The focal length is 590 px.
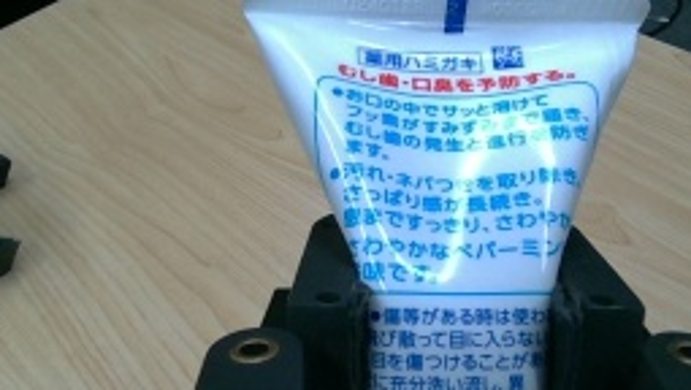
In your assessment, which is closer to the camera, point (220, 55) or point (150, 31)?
point (220, 55)

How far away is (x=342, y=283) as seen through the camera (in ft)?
0.266

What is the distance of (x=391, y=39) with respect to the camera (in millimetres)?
88

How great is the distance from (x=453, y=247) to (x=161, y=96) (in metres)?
0.393

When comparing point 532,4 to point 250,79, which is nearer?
point 532,4

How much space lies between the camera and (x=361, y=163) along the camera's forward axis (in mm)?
85

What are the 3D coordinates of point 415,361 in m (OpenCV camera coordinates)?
(0.010, 0.023, 0.080)

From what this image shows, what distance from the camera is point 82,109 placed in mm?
440

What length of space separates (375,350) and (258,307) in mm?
233

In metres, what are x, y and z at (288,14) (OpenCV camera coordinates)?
(-0.008, -0.026, 0.090)

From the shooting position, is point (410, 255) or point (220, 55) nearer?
point (410, 255)

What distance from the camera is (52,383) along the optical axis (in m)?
0.293

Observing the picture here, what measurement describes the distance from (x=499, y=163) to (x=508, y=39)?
19 mm

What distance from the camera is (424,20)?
0.089m

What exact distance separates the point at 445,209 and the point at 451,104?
1.5 cm

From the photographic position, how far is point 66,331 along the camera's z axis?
313 millimetres

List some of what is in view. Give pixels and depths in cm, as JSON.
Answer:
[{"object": "white printed plastic toothpaste tube", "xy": [456, 199], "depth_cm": 8.3}]

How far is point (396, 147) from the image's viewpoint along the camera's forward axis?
8.5 centimetres
